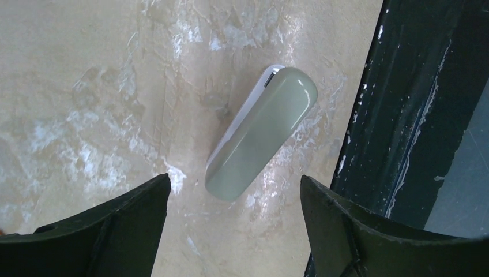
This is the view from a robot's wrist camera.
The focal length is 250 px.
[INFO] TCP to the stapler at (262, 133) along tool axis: 2.6 centimeters.
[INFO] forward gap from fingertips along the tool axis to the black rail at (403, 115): 8.1 centimeters.
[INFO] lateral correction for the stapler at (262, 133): Right.
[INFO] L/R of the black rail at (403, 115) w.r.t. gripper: Right.
